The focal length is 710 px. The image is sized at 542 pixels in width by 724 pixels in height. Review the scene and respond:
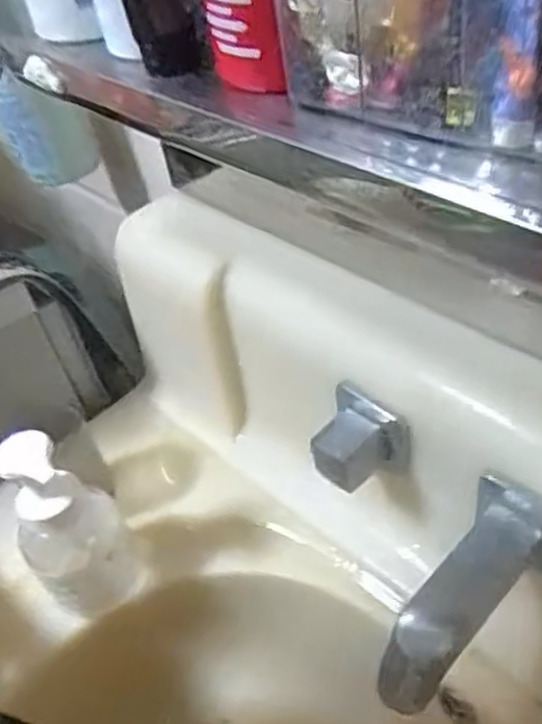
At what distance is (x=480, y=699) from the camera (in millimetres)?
448

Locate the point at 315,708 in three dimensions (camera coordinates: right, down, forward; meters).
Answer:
(0.039, 0.293, 0.590)

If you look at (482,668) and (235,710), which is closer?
(482,668)

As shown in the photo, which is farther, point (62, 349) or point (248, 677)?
point (62, 349)

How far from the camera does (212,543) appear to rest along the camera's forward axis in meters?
0.577

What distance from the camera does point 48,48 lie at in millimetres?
477

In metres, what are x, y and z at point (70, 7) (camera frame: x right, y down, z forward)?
(-0.119, -0.213, 0.453)

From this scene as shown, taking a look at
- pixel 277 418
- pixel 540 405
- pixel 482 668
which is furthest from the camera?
pixel 277 418

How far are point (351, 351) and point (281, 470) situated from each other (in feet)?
0.523

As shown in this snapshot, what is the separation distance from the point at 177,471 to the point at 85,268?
1.374 ft

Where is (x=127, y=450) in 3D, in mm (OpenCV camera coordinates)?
(-128, 82, 666)

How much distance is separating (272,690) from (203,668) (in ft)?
0.200

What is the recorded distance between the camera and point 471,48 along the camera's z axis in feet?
0.876

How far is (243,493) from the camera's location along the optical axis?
0.596m

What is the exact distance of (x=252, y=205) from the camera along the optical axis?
56.4cm

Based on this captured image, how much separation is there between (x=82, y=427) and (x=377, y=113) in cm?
38.7

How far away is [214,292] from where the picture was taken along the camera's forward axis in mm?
555

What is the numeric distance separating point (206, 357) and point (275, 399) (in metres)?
0.089

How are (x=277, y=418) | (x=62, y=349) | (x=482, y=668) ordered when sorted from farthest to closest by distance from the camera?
(x=62, y=349), (x=277, y=418), (x=482, y=668)

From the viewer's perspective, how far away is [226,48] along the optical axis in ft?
1.190

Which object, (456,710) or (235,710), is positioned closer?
(456,710)

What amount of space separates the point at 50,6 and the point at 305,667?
0.520 metres

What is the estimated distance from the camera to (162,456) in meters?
0.645
